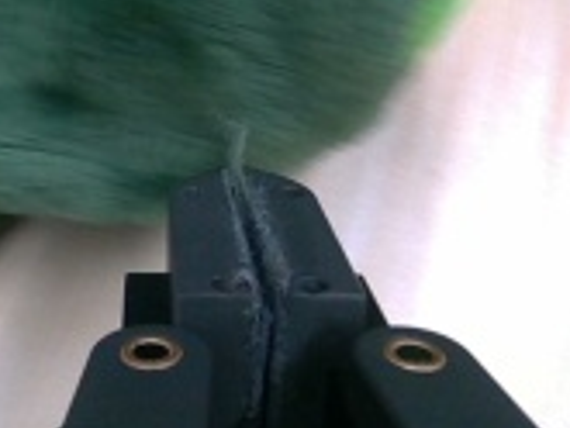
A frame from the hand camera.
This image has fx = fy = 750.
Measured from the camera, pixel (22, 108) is 12 centimeters away.
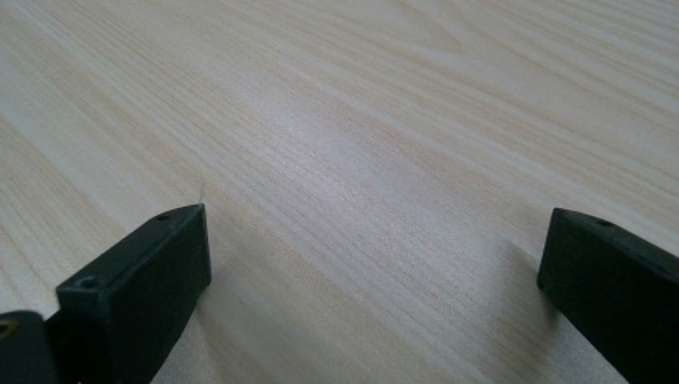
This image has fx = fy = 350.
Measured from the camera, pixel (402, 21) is 15 centimeters away.
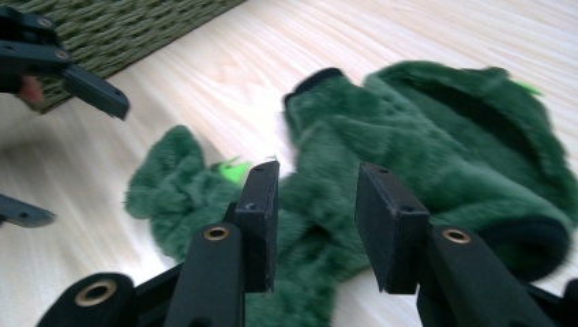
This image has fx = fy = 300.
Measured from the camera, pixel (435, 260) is 6 centimeters away.
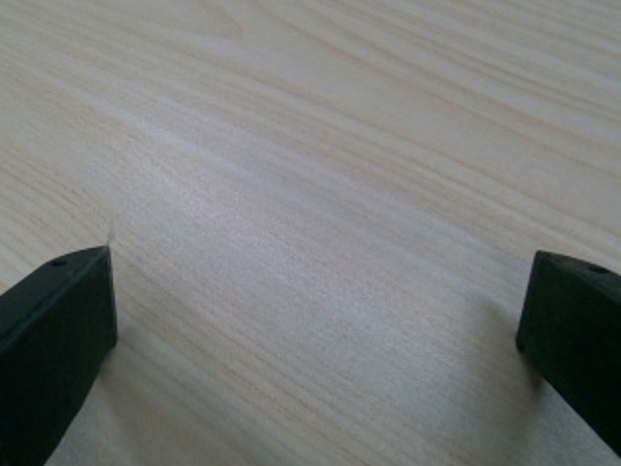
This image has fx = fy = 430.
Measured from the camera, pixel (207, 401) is 9 centimeters away.
